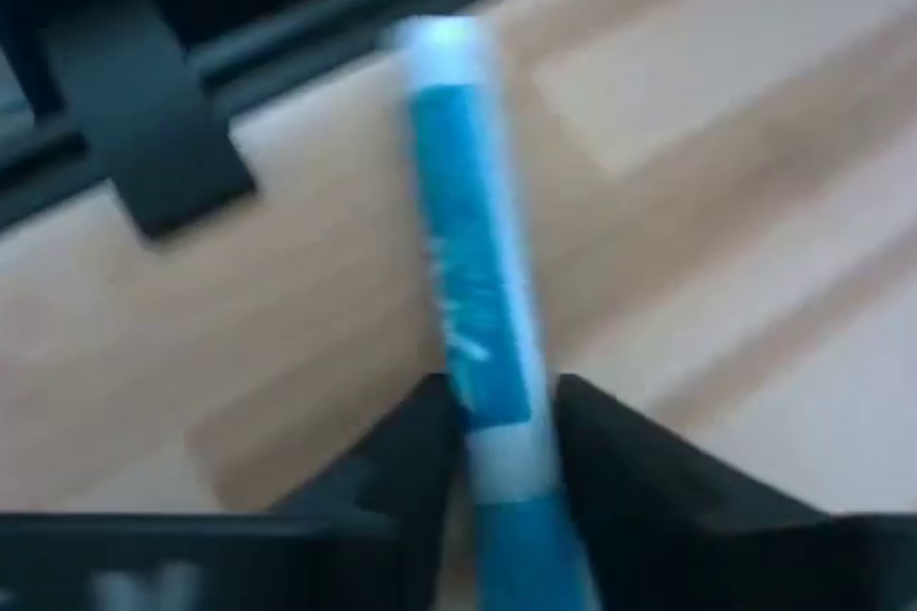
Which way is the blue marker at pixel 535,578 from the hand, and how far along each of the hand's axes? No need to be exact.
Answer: right: 0cm; down: 1cm; back: 3cm
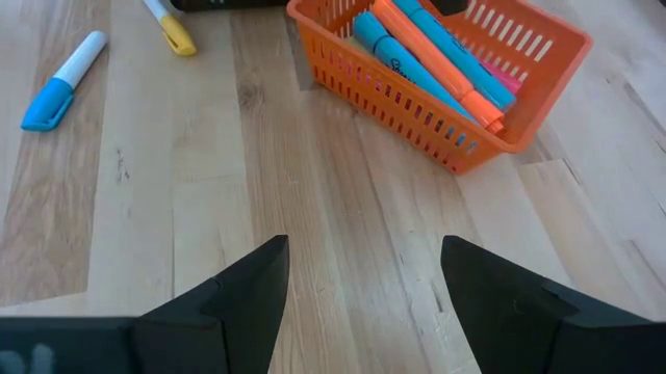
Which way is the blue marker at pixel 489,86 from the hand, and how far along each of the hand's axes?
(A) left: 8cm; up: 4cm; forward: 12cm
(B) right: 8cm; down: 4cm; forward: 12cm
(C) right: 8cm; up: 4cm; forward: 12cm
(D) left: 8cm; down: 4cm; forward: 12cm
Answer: (C)
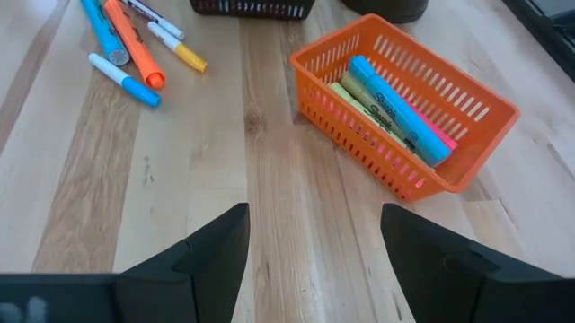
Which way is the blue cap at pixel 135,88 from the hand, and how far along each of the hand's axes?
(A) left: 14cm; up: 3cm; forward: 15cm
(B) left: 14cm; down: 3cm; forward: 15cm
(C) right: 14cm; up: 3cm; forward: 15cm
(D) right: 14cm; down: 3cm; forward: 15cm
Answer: (A)
